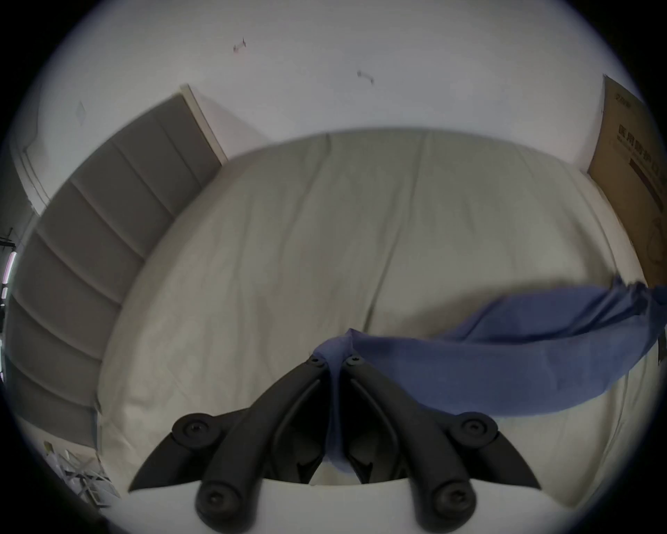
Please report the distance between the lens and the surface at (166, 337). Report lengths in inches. 8.5 in
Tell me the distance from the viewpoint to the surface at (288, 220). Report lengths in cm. 28.5 cm
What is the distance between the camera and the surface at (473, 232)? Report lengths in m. 0.205 m
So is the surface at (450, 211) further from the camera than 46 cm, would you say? no
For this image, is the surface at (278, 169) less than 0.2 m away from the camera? no
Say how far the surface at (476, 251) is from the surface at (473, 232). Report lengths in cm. 3.0 cm
